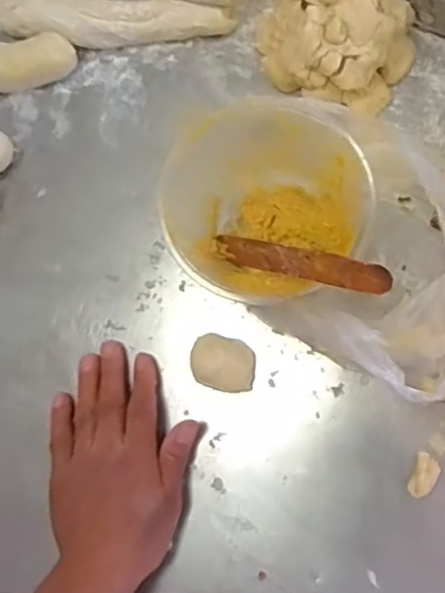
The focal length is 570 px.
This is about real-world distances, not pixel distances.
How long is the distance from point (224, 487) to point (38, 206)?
32.2cm

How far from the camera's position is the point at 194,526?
48.6 centimetres

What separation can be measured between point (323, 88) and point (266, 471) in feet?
1.133

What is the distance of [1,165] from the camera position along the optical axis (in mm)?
598

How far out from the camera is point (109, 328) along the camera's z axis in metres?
0.543

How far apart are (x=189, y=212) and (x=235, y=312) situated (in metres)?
0.097

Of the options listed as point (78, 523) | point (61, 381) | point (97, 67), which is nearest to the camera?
point (78, 523)

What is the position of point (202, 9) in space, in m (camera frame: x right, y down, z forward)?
(-0.017, -0.286, 0.551)

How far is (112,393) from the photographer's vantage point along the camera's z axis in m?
0.506

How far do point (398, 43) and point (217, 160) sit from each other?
0.202m

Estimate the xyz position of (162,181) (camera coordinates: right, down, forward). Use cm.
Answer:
(-4.5, -9.4, 46.0)

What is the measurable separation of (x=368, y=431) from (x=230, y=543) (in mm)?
141

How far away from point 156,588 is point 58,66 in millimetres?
488

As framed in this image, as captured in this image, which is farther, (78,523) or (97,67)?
(97,67)

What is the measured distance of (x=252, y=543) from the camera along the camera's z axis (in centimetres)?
47.0

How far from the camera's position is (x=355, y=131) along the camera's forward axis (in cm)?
47.2

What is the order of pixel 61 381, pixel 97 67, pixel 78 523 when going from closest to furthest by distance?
pixel 78 523 < pixel 61 381 < pixel 97 67

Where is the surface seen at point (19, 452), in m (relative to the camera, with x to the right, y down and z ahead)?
(-0.168, 0.132, 0.541)

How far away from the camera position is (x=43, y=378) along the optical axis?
0.551 meters

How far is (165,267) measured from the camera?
53.7 centimetres

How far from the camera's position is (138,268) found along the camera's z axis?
547mm

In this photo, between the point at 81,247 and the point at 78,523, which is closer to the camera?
the point at 78,523

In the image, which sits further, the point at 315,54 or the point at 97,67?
the point at 97,67
